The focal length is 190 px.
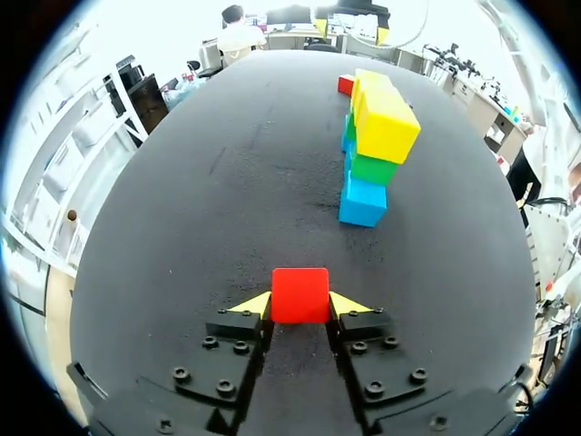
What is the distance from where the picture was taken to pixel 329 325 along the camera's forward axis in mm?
91

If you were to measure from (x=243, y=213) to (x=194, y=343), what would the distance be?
4.55 inches

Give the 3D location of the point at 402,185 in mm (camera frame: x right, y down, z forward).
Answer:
(107, -38, 175)

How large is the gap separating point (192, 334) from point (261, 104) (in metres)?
0.30

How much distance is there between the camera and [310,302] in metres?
0.10

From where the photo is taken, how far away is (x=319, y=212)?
160mm

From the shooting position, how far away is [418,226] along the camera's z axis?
0.15 metres

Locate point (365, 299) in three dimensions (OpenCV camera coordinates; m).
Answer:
(0.048, 0.056, 0.125)

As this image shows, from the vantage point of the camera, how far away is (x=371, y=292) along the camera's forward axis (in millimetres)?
128

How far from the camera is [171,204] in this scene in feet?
0.54

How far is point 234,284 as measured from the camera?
13.0cm

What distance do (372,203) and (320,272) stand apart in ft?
0.20

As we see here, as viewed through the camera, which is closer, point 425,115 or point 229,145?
point 229,145

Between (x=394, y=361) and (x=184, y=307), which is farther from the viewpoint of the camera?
(x=184, y=307)

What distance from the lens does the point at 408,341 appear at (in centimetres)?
10.7

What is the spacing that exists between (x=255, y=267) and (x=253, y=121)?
19.2 cm

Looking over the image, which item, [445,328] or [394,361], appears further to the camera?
[445,328]

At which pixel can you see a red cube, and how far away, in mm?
[301,292], 97 mm
